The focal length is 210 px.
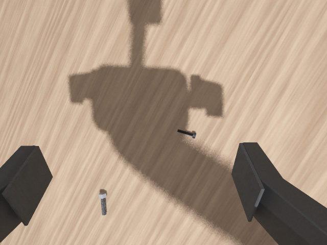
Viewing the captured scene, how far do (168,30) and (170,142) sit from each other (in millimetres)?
112

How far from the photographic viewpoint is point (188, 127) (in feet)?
0.697

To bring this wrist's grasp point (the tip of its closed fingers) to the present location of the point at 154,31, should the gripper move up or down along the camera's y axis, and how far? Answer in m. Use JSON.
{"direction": "up", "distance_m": 0.111}

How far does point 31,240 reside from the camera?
26.9 centimetres

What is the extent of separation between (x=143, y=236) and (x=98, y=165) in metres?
0.093

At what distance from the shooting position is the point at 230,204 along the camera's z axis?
0.206 meters

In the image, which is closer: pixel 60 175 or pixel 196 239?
pixel 196 239

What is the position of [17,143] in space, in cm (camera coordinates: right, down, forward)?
(-18.4, 2.7, 26.7)

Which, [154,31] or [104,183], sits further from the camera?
[104,183]

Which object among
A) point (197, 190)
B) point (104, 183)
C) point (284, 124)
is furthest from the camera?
point (104, 183)

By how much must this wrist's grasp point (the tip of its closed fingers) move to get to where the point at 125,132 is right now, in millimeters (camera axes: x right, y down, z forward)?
(-31, -7, 129)

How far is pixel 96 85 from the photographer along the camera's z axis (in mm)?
235

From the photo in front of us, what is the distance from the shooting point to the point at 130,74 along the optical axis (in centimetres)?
22.5

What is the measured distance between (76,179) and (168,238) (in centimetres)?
12.3

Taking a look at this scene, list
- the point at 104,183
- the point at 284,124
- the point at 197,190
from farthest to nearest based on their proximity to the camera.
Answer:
the point at 104,183 → the point at 197,190 → the point at 284,124

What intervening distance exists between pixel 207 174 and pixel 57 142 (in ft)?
0.579

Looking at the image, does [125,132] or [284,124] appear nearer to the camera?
[284,124]

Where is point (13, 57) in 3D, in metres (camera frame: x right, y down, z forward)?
(-0.185, -0.080, 0.261)

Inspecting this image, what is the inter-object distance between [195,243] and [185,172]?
0.074 metres

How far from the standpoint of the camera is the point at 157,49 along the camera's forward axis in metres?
0.216

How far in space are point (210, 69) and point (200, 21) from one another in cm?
4.8

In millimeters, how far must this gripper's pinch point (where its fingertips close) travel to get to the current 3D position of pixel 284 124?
151

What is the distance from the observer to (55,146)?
253mm

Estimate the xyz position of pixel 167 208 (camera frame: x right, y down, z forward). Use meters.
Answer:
(0.004, 0.090, 0.222)

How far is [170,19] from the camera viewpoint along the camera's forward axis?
8.32 inches

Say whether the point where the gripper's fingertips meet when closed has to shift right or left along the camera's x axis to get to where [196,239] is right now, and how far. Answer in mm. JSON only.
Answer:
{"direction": "right", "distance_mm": 44}

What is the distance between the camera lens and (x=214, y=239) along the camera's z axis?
212 millimetres
